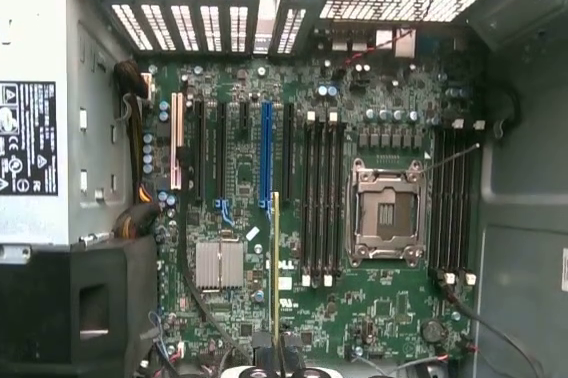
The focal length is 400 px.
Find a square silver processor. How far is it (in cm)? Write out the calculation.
Location: (386, 199)
Edge pixels: (384, 258), (387, 170)
Span in the image = sqrt((387 - 384)^2 + (258 - 170)^2) = 88 px
Real span ≈ 8.3 cm
Distance = focal length * real span / span in the image = 400 * 8.3 / 88 = 37.7 cm
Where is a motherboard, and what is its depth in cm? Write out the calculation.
Location: (358, 142)
Edge pixels: (310, 58), (319, 361)
Span in the image = sqrt((319 - 310)^2 + (361 - 58)^2) = 303 px
Real span ≈ 29.0 cm
Distance = focal length * real span / span in the image = 400 * 29.0 / 303 = 38.3 cm
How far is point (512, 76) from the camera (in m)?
0.338
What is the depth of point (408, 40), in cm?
33.7
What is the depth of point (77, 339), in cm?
23.3
